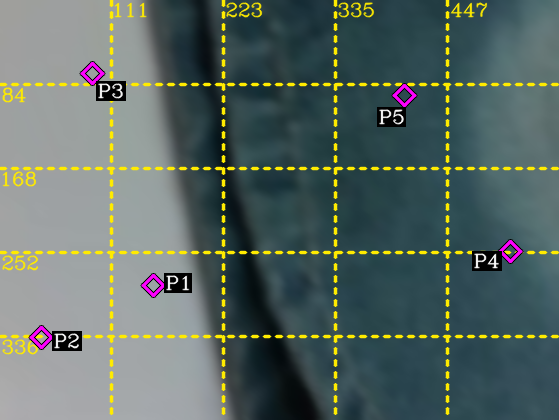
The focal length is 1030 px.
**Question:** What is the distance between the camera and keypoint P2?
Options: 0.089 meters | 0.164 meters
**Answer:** 0.164 meters

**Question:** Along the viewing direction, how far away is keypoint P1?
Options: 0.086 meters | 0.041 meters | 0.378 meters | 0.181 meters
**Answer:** 0.181 meters

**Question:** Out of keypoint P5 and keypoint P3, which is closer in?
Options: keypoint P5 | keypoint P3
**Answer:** keypoint P3

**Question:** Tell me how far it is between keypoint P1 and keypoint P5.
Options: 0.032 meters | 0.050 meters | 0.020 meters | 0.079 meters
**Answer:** 0.079 meters

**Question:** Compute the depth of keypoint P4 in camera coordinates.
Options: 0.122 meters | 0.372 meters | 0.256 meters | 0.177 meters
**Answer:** 0.256 meters

